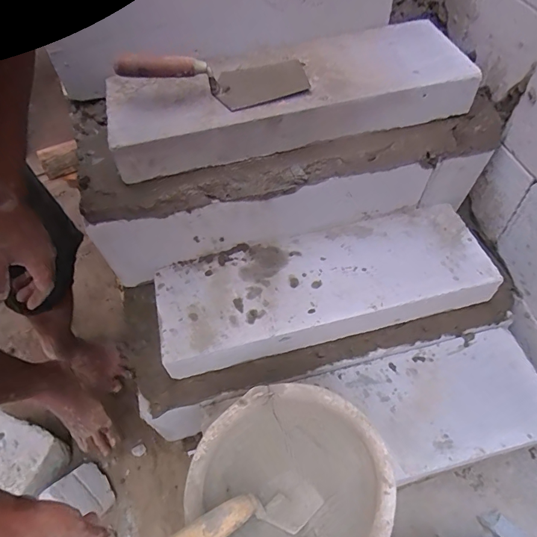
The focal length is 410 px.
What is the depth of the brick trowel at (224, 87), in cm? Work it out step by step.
Edges: (116, 73), (309, 80)
Physical size: about 31.0 cm
Size in pixels = sqrt((309 - 116)^2 + (80 - 73)^2) = 193 px
Depth = focal length * physical size / size in pixels = 410 * 31.0 / 193 = 65.9 cm
